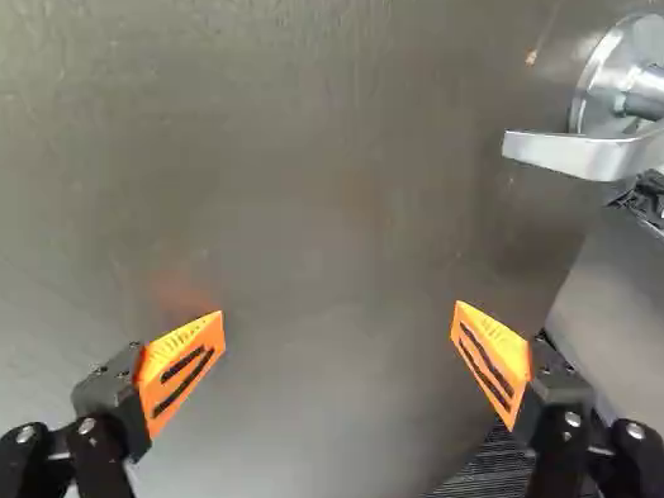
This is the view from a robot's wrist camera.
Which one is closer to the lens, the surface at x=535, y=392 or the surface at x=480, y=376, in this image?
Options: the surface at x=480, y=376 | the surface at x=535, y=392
the surface at x=535, y=392

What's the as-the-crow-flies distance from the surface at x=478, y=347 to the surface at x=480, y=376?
1.4 cm

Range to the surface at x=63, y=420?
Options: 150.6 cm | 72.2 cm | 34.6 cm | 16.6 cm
16.6 cm

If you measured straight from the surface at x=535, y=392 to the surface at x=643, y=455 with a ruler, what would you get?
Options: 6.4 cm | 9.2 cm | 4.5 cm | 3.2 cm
3.2 cm

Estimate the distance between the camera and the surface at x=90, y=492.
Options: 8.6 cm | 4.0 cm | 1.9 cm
8.6 cm

